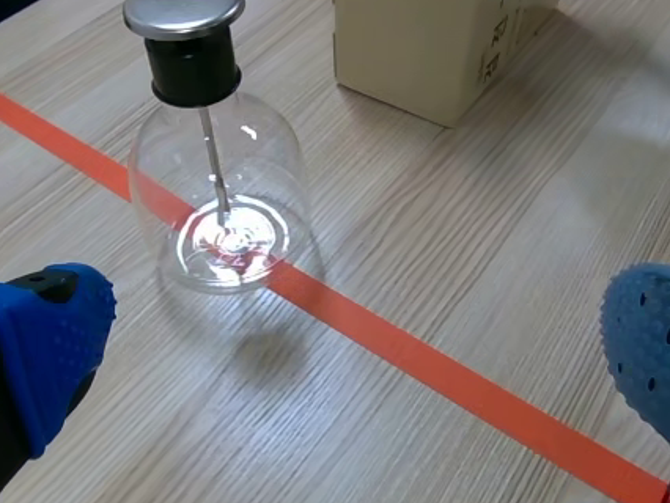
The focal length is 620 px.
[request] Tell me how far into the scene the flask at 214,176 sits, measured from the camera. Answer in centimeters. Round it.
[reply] That's 29cm.
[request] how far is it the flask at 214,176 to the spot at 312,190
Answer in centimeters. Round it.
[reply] 11cm
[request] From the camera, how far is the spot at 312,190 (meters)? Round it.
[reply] Its depth is about 0.39m.
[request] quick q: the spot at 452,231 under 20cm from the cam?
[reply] no
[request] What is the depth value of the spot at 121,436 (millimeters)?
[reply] The camera is 294mm from the spot at 121,436.
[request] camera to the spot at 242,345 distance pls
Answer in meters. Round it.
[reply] About 0.32m from the camera.
